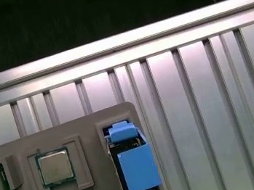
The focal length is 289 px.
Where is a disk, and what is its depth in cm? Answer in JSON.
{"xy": [135, 165], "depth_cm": 17.4}
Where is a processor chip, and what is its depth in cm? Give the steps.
Pixel: (53, 168)
Edge pixels: (51, 152), (60, 183)
Size in pixels = √((60 − 51)² + (183 − 152)²) = 32 px
Physical size ≈ 3.6 cm
Distance = focal length × physical size ÷ size in pixels = 289 × 3.6 ÷ 32 = 32.5 cm
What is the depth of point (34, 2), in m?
1.19
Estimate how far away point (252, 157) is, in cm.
33.5
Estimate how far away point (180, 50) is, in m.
0.34
